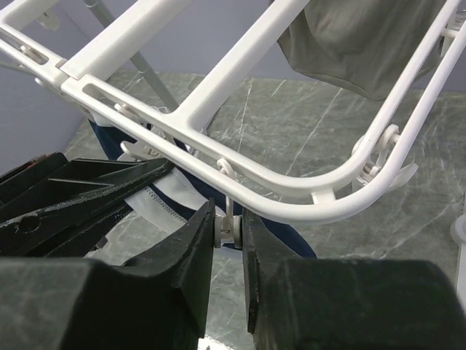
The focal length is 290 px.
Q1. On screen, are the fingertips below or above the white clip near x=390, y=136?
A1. below

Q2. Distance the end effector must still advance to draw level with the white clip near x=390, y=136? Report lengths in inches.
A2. about 0.8 in

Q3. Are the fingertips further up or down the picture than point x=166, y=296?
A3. up

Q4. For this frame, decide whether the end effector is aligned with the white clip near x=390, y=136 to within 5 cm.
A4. no

